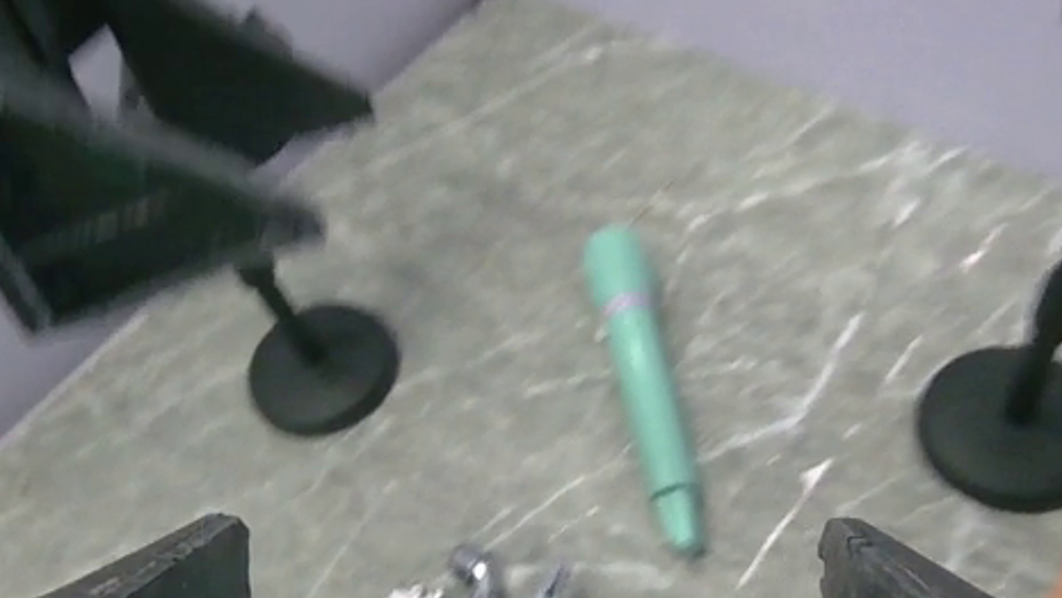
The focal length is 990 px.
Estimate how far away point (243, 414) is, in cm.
70.8
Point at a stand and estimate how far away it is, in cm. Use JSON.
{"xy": [323, 370], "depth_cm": 69.5}
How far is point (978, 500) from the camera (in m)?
0.572
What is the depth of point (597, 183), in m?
0.762
